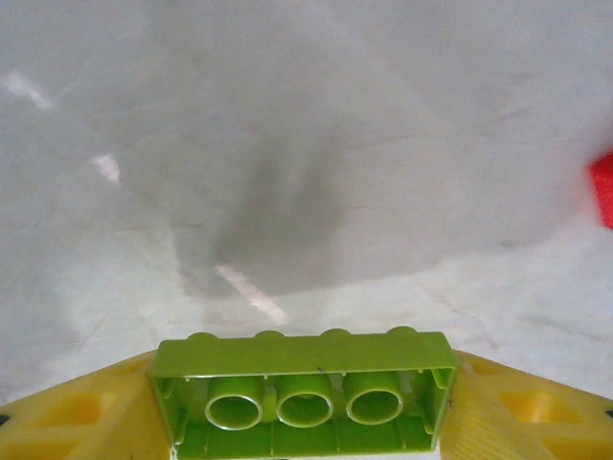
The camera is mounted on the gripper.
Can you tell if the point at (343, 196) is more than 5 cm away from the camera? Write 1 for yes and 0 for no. 1
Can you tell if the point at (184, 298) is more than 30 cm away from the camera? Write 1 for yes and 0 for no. 0
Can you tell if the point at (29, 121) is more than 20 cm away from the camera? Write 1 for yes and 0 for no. 0
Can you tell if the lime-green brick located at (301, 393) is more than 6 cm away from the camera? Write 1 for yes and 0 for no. 1
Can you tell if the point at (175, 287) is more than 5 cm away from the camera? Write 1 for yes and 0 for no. 1
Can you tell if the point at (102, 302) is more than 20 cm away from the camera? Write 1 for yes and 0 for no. 0
